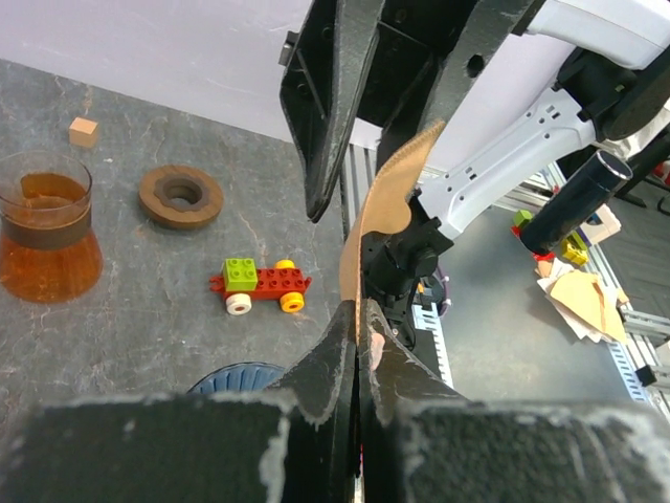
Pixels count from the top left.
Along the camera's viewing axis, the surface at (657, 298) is 2444 millimeters out.
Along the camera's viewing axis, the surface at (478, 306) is 685 millimeters out.
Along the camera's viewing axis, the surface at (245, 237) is 604 millimeters out.
